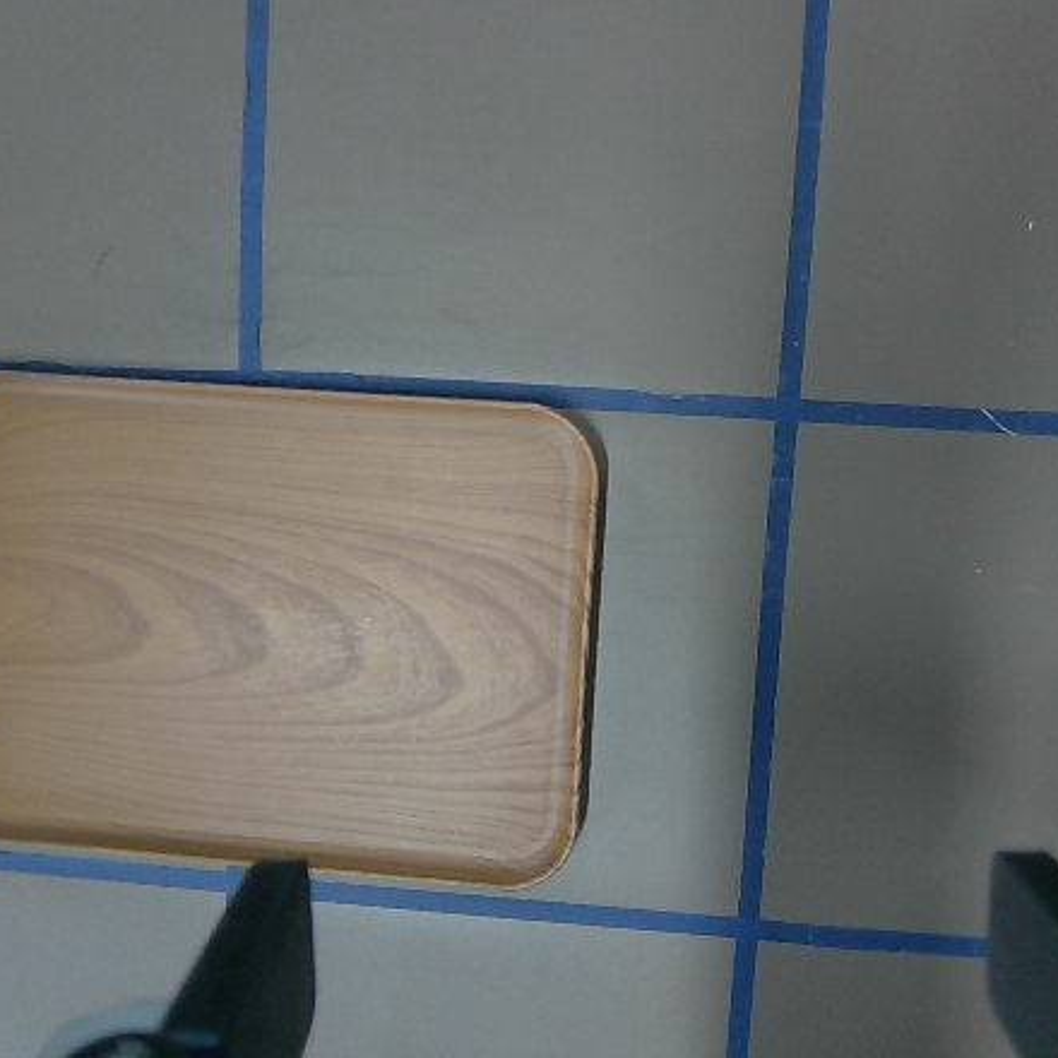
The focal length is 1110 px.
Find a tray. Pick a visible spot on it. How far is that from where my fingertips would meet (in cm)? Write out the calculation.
Where the fingertips would meet: pixel (643, 885), depth ≈ 16.0 cm
Tray: pixel (248, 623), depth ≈ 51.9 cm
Ahead = object depth − fingertip depth = 51.9 − 16.0 = 35.9 cm
Right of the fingertips ≈ -15.6 cm
Down from the fingertips ≈ 0.7 cm
Distance = √(ahead² + right² + down²) = √(35.9² + (-15.6)² + 0.7²) = 39.1 cm
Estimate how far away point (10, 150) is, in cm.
50.6
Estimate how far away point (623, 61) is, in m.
0.482
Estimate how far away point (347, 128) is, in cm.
49.4
